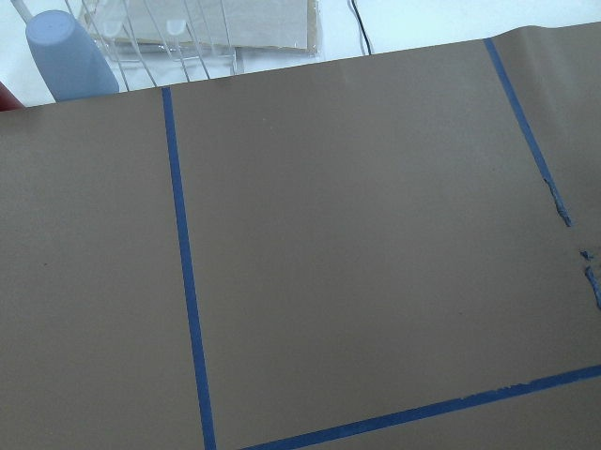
Q1. How much farther away does the spot at (14, 99) sit than the spot at (497, 299)? [m] Just the number.
A1. 0.115

Q2. How far away does the spot at (384, 111) sit from the point where this was shot? [m] Just the number.
A2. 0.510

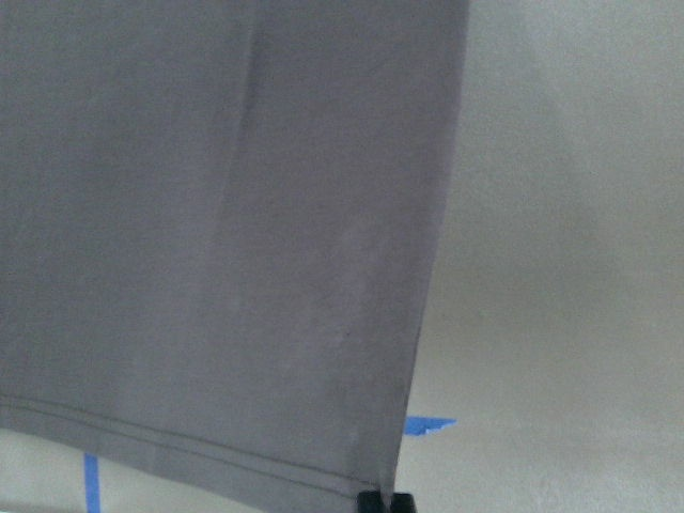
Q3. How much farther away does the spot at (109, 245) sit than the spot at (656, 377)? [m] Just the number.
A3. 0.065

Q4. How far away does the spot at (276, 288) sit from the point where this was shot? [m] Just the number.
A4. 0.260

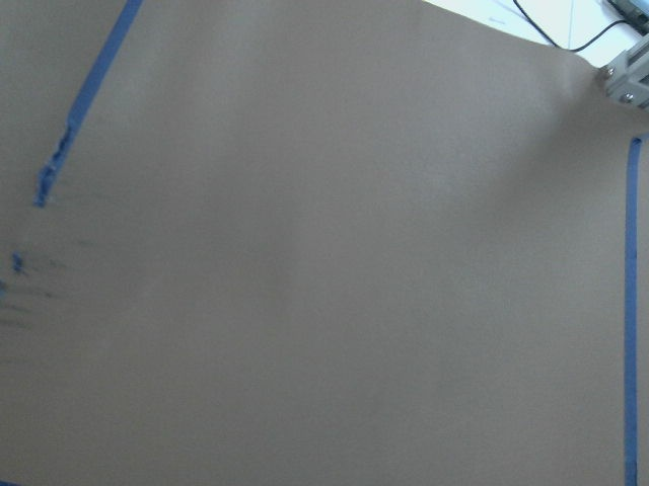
Q5. How much farther away does the spot at (604, 77) sit than the spot at (364, 313)? [m] Just the number.
A5. 0.108

Q6. How far away does the spot at (510, 123) sit from the point where this was shot? [m] Just the number.
A6. 0.409

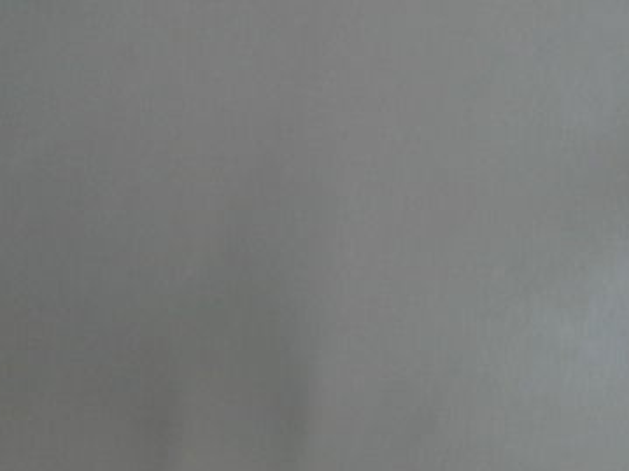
Q7. How much farther away does the spot at (530, 240) sit than the spot at (214, 414)? [m] Just the number.
A7. 0.038

Q8. How far away does the spot at (407, 265) sit from the point where this was shot? [m] Just the number.
A8. 0.265

